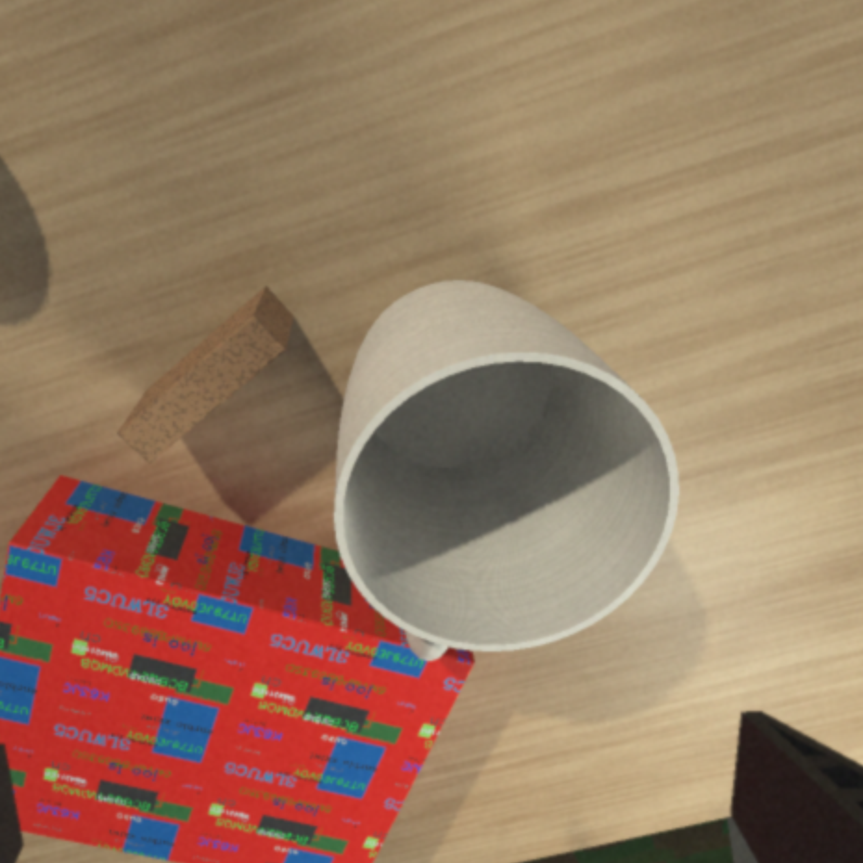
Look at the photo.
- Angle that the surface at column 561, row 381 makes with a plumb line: 7°
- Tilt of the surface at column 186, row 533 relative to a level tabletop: 90°
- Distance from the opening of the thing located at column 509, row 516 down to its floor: 4.2 inches
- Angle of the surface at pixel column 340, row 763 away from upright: 90°
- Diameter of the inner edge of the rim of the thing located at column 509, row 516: 3.6 inches
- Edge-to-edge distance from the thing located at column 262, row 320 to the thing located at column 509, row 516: 1.0 inches
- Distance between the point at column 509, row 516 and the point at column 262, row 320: 4.7 inches
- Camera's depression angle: 65°
